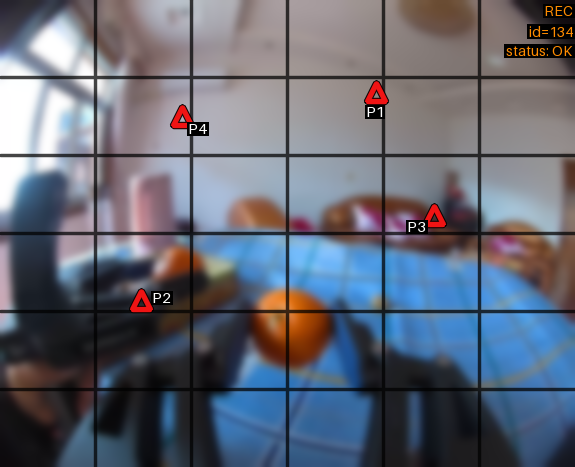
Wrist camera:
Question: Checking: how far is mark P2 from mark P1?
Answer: 3.817 m

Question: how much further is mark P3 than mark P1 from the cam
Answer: 0.450 m

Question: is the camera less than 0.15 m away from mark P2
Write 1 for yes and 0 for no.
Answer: 1

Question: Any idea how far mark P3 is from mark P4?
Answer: 3.958 m

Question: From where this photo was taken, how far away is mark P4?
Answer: 2.050 m

